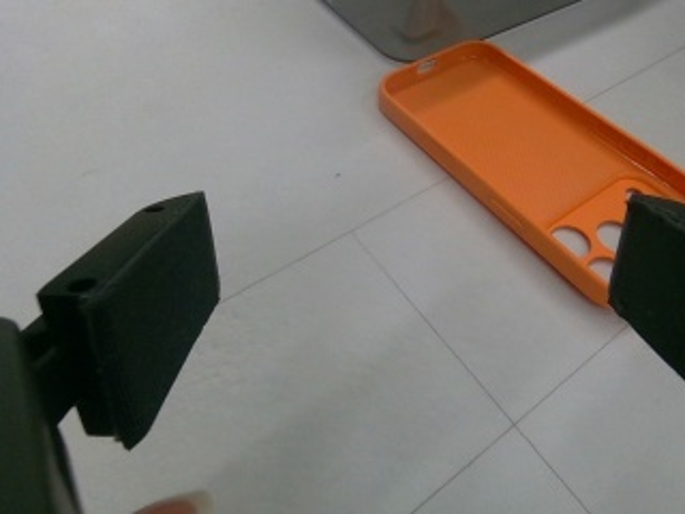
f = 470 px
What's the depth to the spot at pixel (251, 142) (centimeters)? about 21.6 cm
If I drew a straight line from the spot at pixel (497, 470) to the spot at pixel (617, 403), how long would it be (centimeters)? about 4.8 cm
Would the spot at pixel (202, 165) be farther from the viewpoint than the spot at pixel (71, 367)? yes
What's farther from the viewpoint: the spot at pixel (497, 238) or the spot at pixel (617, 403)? the spot at pixel (497, 238)
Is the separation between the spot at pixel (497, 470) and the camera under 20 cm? yes
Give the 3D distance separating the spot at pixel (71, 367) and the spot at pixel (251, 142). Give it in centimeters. about 16.3 cm
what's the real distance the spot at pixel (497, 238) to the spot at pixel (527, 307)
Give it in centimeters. about 3.2 cm
